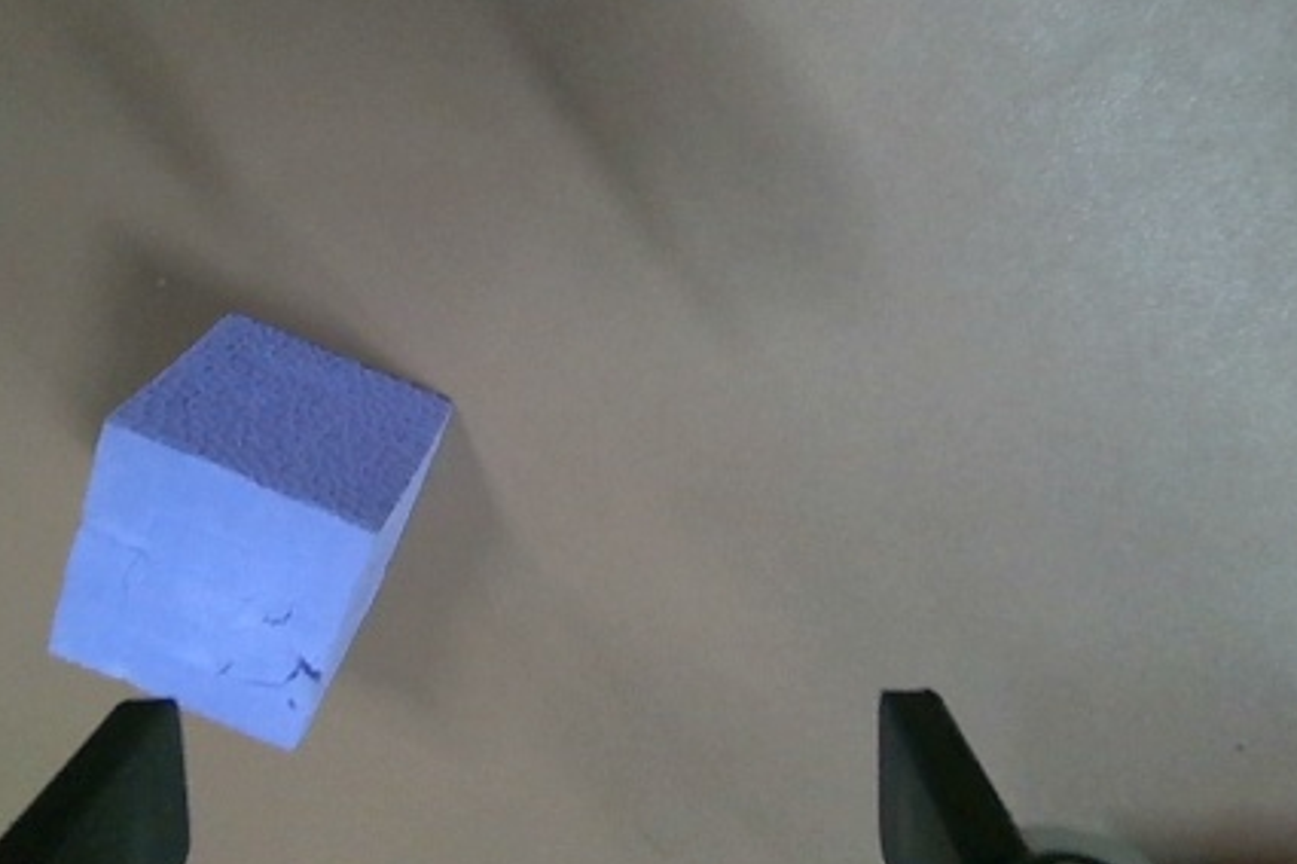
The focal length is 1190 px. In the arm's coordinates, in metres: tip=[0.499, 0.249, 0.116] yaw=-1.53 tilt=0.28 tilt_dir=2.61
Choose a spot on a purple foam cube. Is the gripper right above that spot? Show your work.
Purple foam cube: at (254, 523)
Where the gripper would land: (639, 359)
Gap right in the picture ≈ -0.070 m
Gap up in the picture ≈ -0.015 m
Picture right, in the arm's axes = (cos(yaw), sin(yaw)) = (cos(-1.53), sin(-1.53)) = (0.041, -0.999)
Picture up, in the arm's axes = (-sin(yaw), cos(yaw)) = (0.999, 0.041)
Move = gap right * picture right + gap up * picture up = -0.070 * (0.041, -0.999) + (-0.015) * (0.999, 0.041) = (-0.018, 0.069) m
Goal = tip + move = (0.499, 0.249) + (-0.018, 0.069) = (0.481, 0.318) m
Length of the move = sqrt((-0.018)^2 + 0.069^2) = 0.071 m
Lined up (within 0.02 m)? 0.071 >= 0.02, so no
